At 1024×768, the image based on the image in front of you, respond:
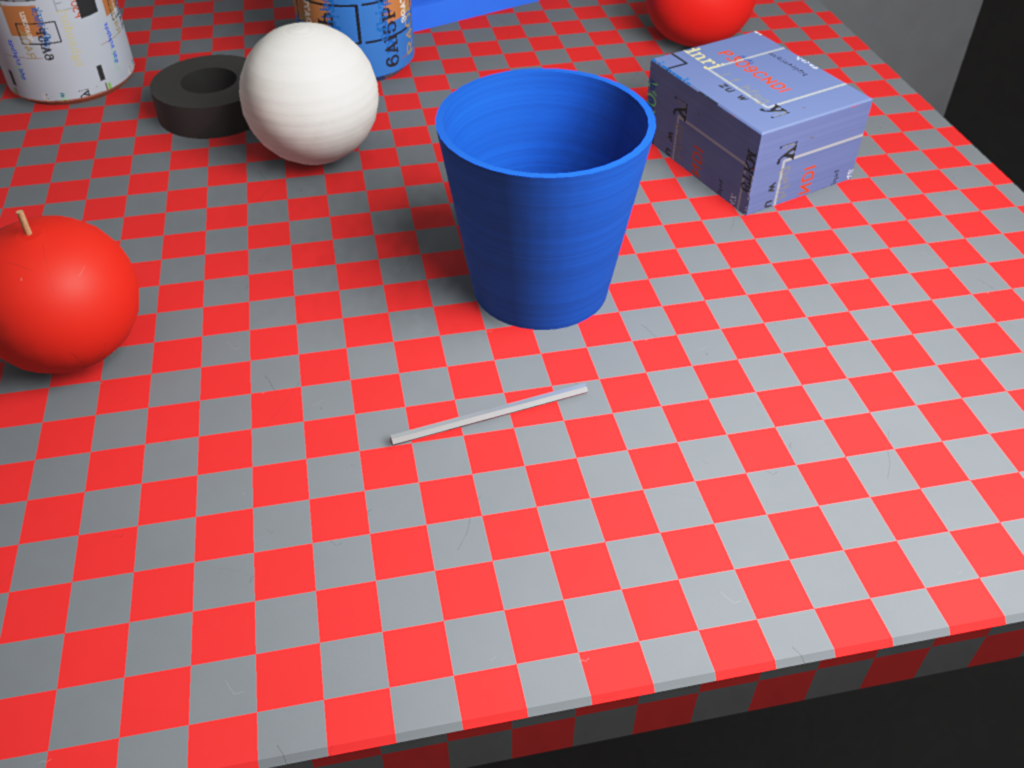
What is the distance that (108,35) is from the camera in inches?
22.32

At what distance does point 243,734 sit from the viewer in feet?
0.964

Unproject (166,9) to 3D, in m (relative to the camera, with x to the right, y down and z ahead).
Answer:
(-0.241, -0.261, 0.675)

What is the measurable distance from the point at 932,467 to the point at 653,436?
4.20 inches

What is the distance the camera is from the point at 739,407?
395 millimetres

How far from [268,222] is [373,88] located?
8.9 centimetres

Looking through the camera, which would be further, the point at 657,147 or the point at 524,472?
the point at 657,147

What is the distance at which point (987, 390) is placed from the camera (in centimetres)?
40.3

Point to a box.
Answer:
[755, 120]

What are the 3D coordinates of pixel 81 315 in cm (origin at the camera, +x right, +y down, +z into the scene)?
(-16.7, -2.7, 37.6)

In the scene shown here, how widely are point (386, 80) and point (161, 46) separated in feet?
0.520

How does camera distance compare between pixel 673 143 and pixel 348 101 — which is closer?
pixel 348 101

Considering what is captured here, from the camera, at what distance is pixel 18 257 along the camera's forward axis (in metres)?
0.369

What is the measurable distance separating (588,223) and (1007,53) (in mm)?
2239

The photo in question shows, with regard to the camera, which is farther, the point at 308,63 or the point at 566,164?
the point at 308,63

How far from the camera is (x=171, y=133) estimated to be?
1.813ft

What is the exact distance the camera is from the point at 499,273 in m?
0.408

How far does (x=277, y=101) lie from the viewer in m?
0.479
